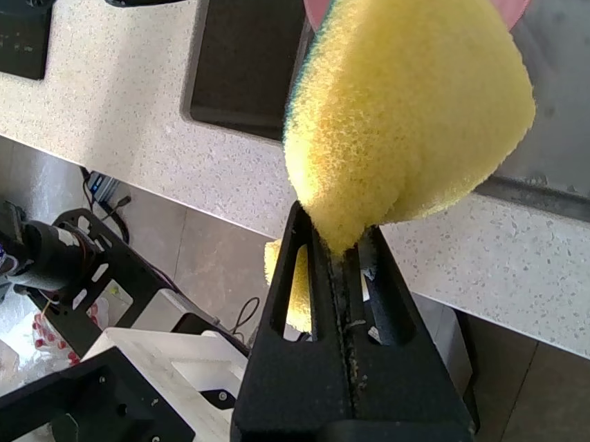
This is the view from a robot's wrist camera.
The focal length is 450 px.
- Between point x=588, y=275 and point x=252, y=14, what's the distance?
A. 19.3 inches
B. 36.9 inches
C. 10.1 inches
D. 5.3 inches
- A
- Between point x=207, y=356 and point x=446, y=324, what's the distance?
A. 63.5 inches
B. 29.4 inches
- B
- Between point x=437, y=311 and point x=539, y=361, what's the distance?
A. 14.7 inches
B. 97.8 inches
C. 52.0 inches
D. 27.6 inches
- A
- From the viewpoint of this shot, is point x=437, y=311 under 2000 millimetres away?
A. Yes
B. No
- A
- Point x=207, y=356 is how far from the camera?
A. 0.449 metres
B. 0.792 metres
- A
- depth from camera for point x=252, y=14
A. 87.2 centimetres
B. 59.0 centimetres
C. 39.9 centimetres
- B
